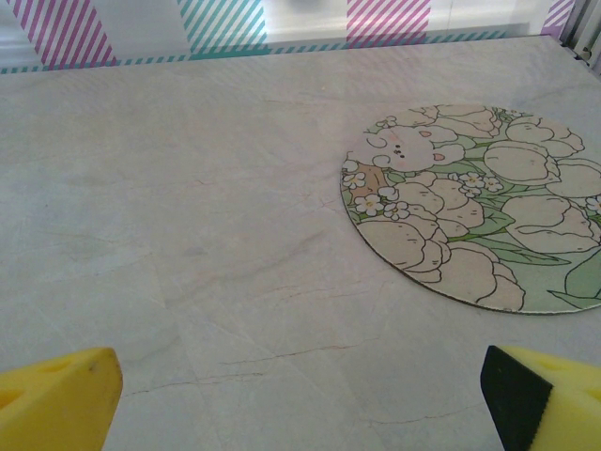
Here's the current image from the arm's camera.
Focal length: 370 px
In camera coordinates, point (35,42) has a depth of 0.41 metres.
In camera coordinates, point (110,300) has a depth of 0.20 metres.
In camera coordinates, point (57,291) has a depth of 0.20 metres.
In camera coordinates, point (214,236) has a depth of 0.22 metres.
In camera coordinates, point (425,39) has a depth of 0.41 metres.
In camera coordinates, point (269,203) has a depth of 0.24 metres.
